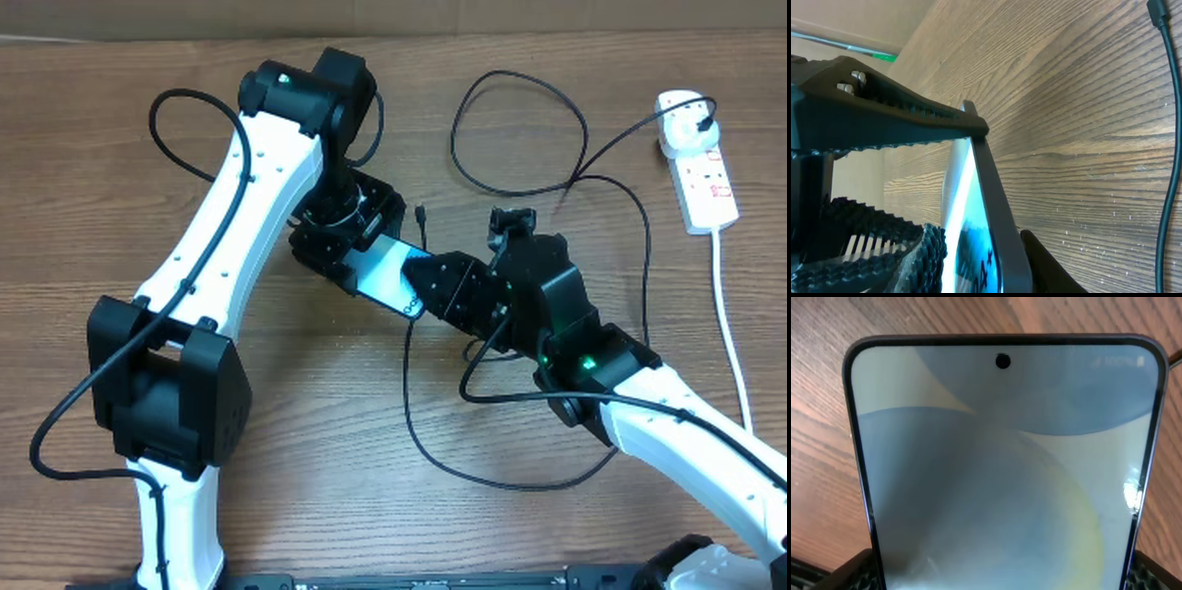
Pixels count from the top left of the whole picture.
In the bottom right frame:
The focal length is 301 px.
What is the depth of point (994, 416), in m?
0.072
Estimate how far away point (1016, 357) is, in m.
0.068
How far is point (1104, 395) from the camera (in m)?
0.070
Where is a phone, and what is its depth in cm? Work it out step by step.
Position in the image: (1002, 471)
Endpoints: (861, 480), (1148, 480)
Span in pixels = 1148 - 861 = 287 px
True span ≈ 7.5 cm
Distance = focal length × true span / span in pixels = 301 × 7.5 / 287 = 7.9 cm
